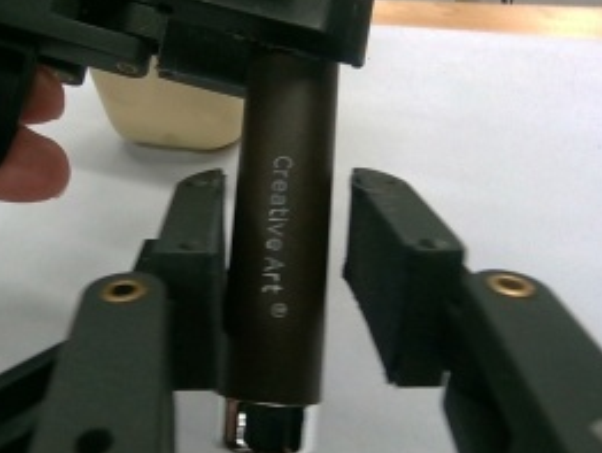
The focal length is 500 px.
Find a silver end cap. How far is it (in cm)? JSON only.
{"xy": [267, 428], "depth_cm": 9.1}
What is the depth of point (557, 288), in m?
0.184
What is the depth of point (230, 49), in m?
0.114
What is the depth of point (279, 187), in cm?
9.1
